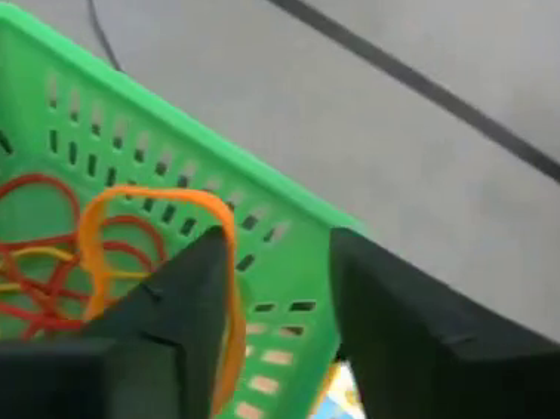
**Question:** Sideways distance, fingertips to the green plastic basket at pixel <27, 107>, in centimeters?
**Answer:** Approximately 7.2 cm left.

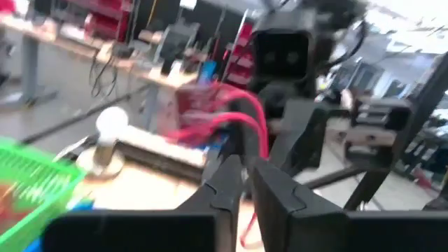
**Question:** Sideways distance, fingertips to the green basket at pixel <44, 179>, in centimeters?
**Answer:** Approximately 20.6 cm left.

